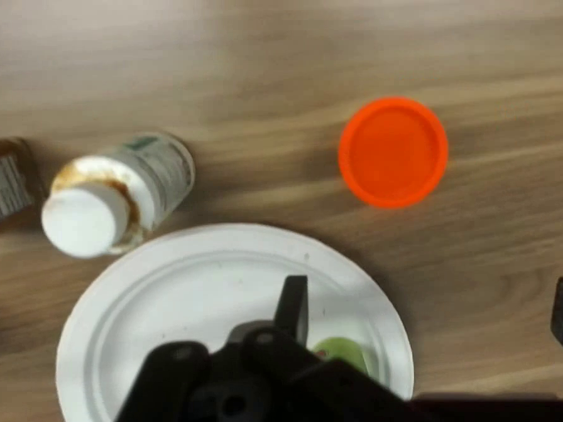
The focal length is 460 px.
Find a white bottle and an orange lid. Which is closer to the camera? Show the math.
White bottle: pixel (119, 189), depth ≈ 18.7 cm
Orange lid: pixel (392, 146), depth ≈ 21.4 cm
Depths: 18.7 < 21.4
Closer: white bottle
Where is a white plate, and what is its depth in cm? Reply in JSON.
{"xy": [194, 284], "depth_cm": 28.2}
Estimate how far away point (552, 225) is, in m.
0.291
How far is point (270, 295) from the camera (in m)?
0.290
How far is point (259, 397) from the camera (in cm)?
11.4
